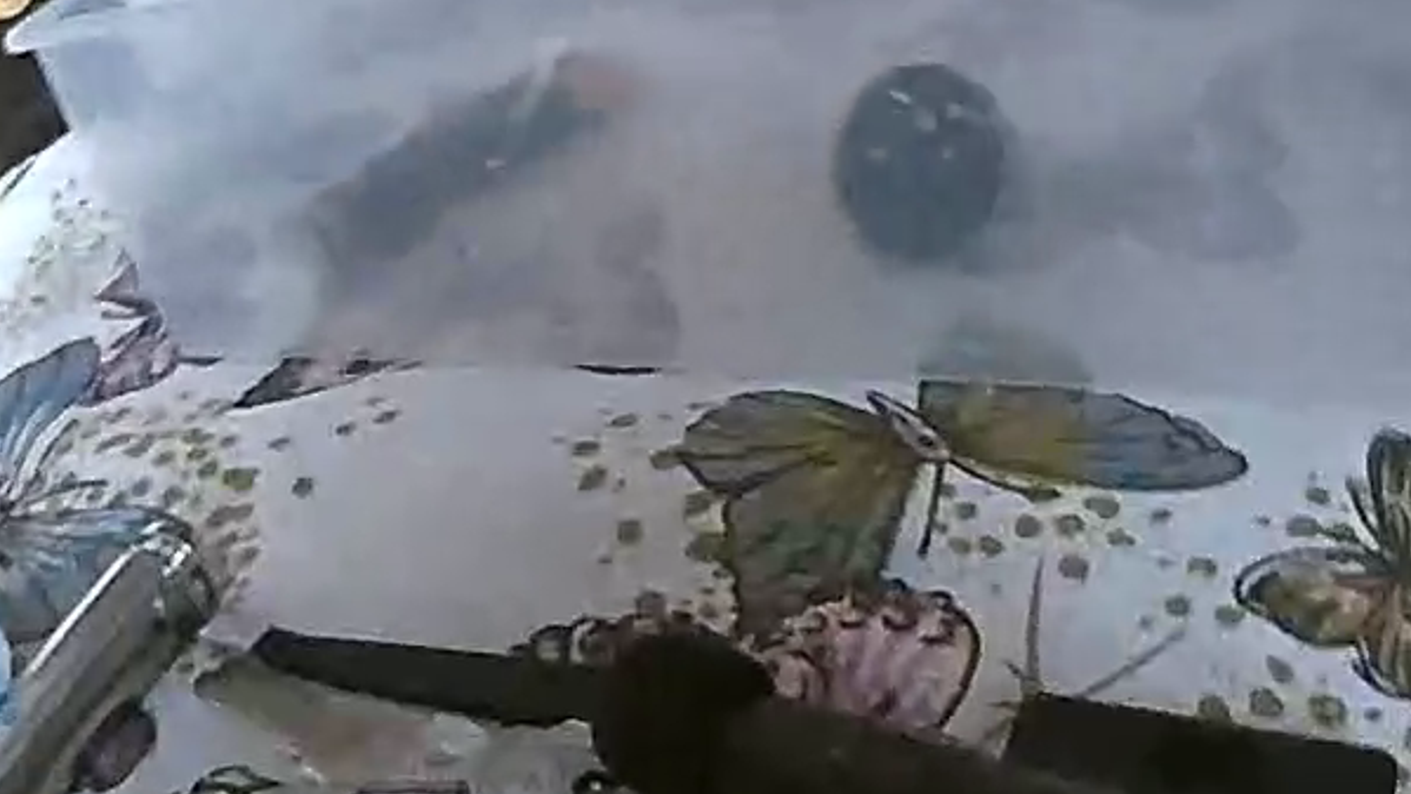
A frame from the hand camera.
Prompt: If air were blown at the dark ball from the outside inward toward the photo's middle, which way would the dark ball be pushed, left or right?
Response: Left.

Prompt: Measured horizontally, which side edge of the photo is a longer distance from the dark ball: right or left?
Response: Left.

